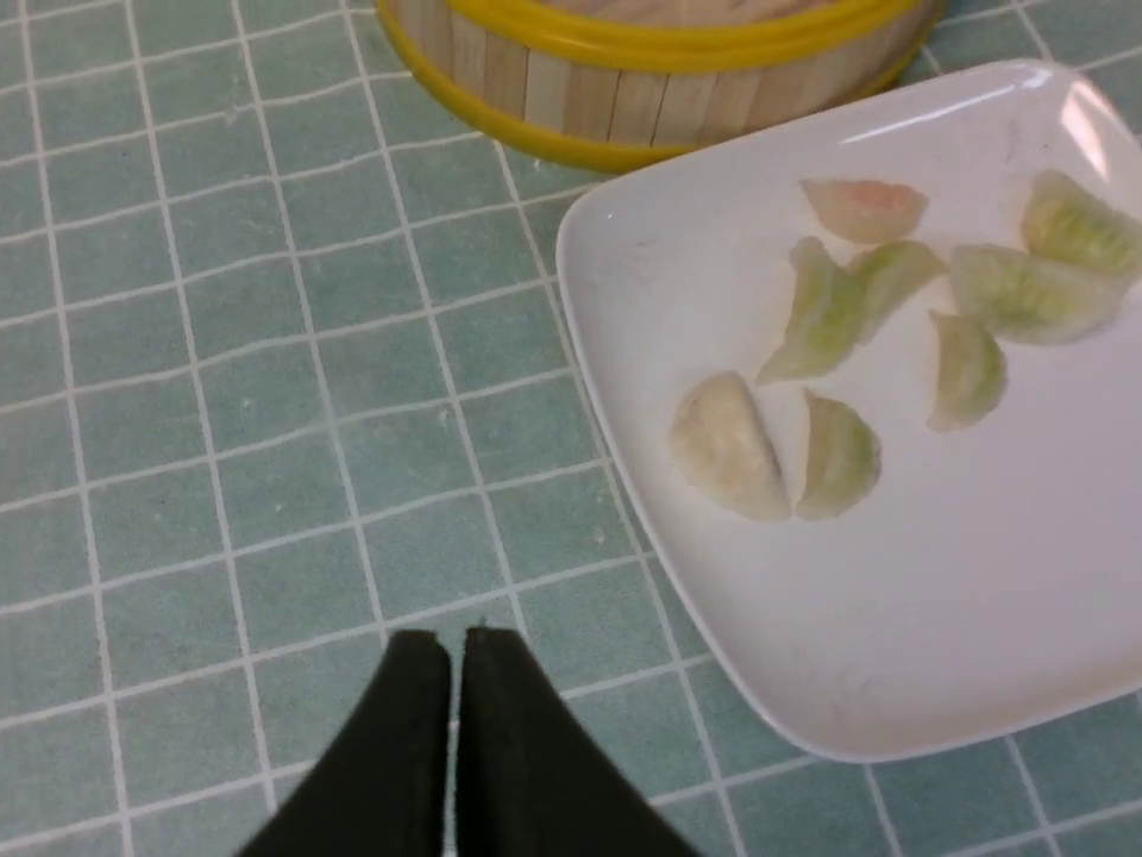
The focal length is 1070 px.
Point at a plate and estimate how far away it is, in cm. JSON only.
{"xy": [915, 644], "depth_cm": 36.2}
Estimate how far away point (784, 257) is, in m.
0.422
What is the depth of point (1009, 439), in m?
0.390
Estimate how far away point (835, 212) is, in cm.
42.7
